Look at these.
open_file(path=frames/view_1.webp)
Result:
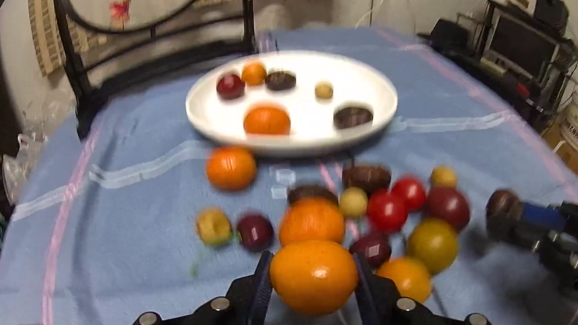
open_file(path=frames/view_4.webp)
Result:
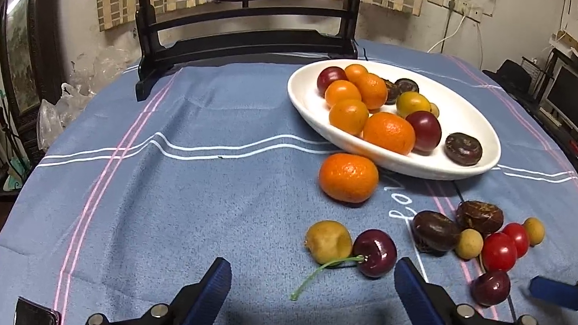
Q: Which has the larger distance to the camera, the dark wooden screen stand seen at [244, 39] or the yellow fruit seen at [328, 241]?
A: the dark wooden screen stand
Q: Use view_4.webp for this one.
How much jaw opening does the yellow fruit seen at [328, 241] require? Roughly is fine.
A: 3cm
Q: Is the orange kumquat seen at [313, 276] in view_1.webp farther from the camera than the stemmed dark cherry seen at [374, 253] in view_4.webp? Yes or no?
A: no
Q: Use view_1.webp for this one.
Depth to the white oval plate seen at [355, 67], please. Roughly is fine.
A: 33cm
